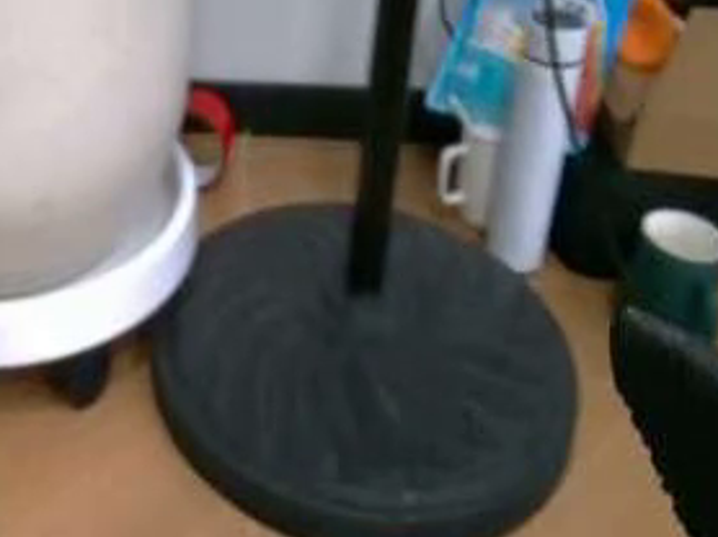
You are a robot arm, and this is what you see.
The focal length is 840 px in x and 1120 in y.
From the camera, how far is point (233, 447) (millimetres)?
About 727 millimeters
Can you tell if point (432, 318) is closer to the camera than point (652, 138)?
Yes
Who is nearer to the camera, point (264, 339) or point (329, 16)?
Point (264, 339)
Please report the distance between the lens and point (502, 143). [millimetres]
About 1035 millimeters
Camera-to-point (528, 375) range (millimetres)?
About 847 millimeters
